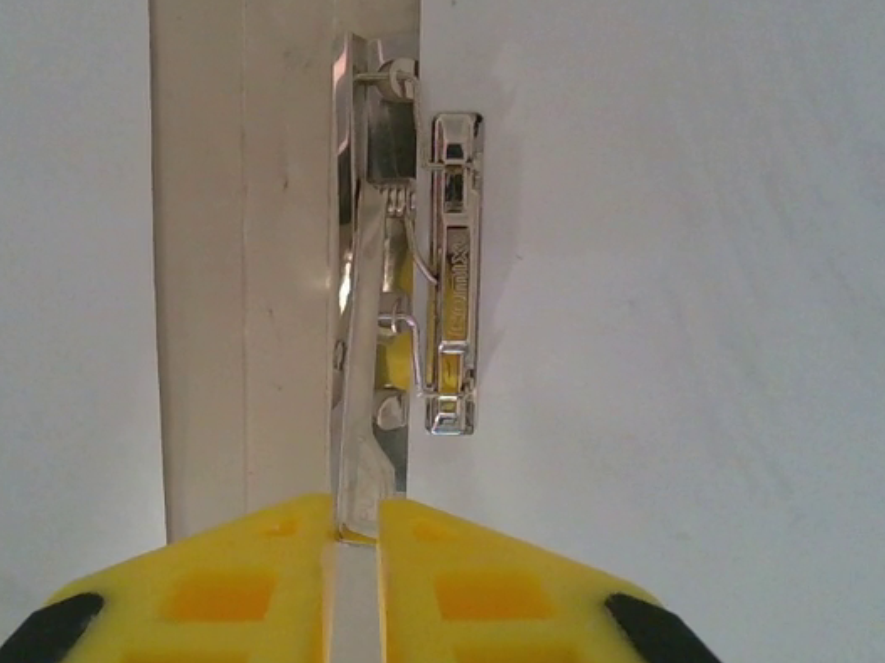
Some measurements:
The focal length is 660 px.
The chrome clamp bar at (455, 269) must be brought in line with the gripper. Does it move left or right in the image? Answer: Left
Is the metal clip lever at (366, 286) more than 0.9 in out of line with the gripper's direction of pointing? Write 1 for yes and 0 for no. Answer: 0
